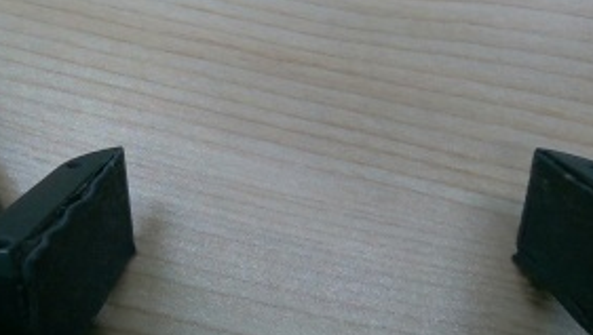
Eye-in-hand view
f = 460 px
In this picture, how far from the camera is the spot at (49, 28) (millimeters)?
124
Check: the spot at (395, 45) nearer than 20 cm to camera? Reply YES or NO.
YES
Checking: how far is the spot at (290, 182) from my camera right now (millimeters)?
106
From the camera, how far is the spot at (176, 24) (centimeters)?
12.5
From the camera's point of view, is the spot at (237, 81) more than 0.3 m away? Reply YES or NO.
NO
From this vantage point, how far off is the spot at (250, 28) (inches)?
4.9
